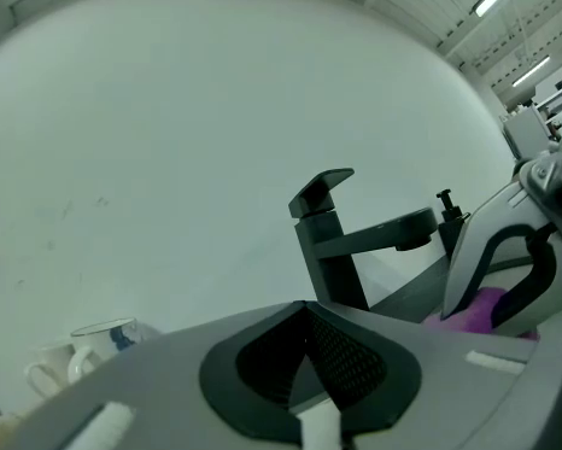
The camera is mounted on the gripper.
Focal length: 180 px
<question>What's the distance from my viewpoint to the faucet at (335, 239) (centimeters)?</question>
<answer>15.4 centimeters</answer>
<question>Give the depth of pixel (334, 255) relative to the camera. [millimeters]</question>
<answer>159 millimeters</answer>
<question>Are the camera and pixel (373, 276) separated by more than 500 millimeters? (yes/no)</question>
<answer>no</answer>
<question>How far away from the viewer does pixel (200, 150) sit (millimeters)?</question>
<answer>253 millimeters</answer>
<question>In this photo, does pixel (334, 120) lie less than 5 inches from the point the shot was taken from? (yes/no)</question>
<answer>no</answer>
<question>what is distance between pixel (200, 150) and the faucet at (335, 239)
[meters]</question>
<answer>0.232 meters</answer>
